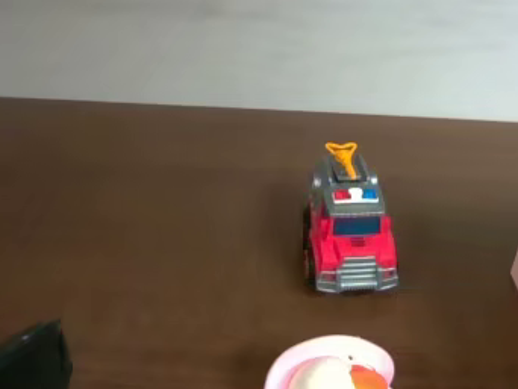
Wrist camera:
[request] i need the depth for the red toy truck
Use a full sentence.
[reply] The estimated depth of the red toy truck from the camera is 13.2 in.
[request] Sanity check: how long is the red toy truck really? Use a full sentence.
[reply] The object referred to as the red toy truck is roughly 4.3 in long.
